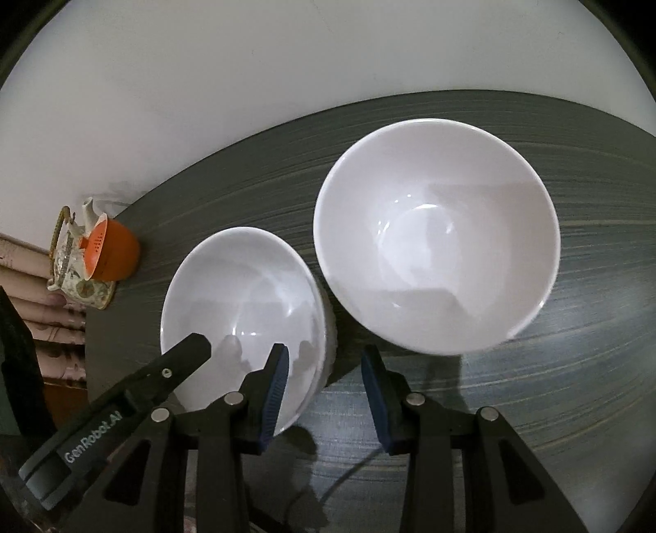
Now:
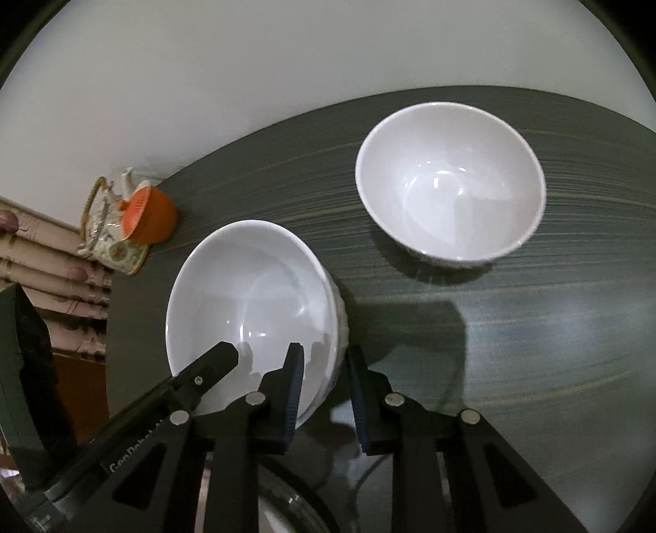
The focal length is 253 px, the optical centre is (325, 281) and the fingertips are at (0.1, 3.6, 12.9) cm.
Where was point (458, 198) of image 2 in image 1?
[445, 235]
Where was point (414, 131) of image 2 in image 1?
[393, 156]
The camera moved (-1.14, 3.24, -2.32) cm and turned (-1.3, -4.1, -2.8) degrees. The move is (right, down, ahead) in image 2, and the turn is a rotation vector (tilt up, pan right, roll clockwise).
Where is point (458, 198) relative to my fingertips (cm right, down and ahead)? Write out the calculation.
Same point in image 1: (445, 235)
Lens distortion: too large to triangulate
Estimated depth ≈ 16.0 cm
Right of the camera ≈ 9.8 cm
Down from the camera ≈ -6.1 cm
From the fingertips = (right, down, depth) - fingertips = (9.8, -6.1, 16.0) - (0.1, 3.6, 12.9) = (9.7, -9.7, 3.1) cm
Between the fingers? no
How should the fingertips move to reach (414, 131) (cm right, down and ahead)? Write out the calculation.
Same point in image 1: (393, 156)
Lens distortion: too large to triangulate
Estimated depth ≈ 14.0 cm
Right of the camera ≈ 6.0 cm
Down from the camera ≈ -10.0 cm
From the fingertips = (right, down, depth) - fingertips = (6.0, -10.0, 14.0) - (0.1, 3.6, 12.9) = (5.9, -13.6, 1.1) cm
Between the fingers? no
